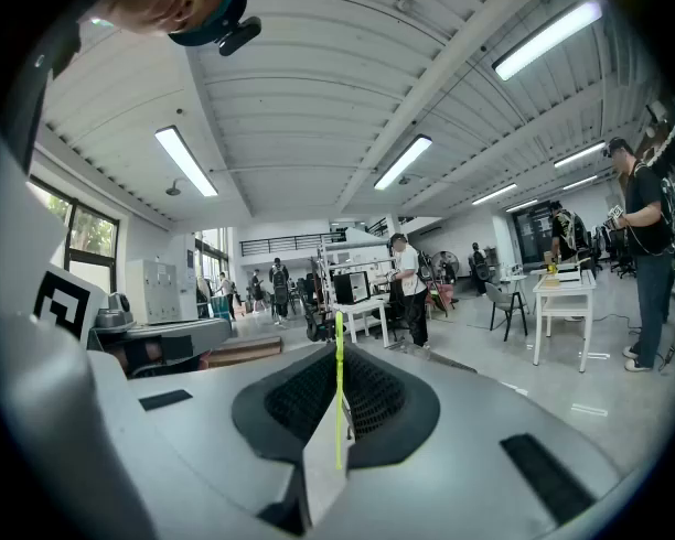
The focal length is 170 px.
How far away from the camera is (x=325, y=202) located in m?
3.395

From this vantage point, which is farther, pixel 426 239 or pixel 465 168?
pixel 426 239

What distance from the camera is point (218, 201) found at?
250.3cm

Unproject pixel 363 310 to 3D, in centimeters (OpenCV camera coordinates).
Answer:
(35.1, 55.2, 222.2)

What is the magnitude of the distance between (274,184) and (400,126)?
203.4 centimetres

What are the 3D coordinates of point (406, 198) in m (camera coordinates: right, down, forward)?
(1.687, -1.745, 3.688)

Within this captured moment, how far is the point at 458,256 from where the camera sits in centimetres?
470.2

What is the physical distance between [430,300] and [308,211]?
3.249 metres

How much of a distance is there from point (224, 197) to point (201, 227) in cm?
102.1

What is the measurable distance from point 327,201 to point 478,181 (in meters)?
3.527

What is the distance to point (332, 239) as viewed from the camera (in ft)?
18.631

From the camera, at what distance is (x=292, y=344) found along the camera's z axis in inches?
118.38

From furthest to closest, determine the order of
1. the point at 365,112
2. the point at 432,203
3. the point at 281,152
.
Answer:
the point at 432,203 → the point at 281,152 → the point at 365,112

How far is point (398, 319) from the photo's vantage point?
2850 millimetres

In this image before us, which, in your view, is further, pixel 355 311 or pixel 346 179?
pixel 346 179

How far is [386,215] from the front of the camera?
3956 mm

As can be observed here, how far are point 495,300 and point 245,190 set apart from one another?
4089mm

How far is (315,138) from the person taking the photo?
163.7 centimetres

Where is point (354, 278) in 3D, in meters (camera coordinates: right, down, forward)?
(0.259, 0.127, 2.510)

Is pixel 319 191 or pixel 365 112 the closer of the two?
pixel 365 112

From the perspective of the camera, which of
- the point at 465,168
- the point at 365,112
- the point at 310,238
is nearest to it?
the point at 365,112

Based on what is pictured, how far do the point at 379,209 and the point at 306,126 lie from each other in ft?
9.260

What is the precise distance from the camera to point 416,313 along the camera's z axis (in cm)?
194.1
